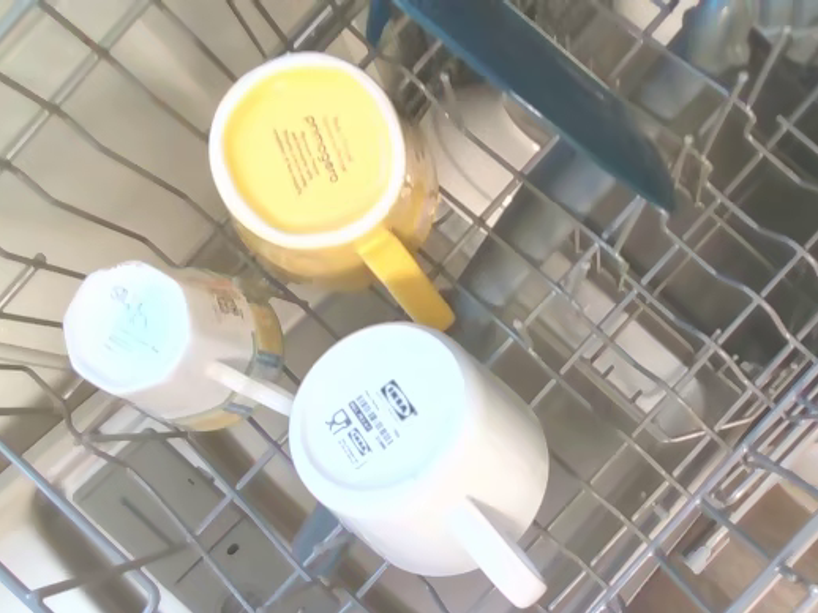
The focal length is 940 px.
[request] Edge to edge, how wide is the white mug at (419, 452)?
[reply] The white mug at (419, 452) has a width of 11.9 centimeters.
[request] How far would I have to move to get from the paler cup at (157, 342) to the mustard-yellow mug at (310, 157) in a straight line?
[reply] The paler cup and the mustard-yellow mug at (310, 157) are 10.5 centimeters apart.
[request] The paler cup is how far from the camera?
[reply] The paler cup sits 41.6 centimeters from the camera.
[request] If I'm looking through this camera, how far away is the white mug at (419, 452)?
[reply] Looking through the camera, the white mug at (419, 452) is about 37.7 centimeters away.
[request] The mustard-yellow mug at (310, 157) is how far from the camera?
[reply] The mustard-yellow mug at (310, 157) sits 40.2 centimeters from the camera.
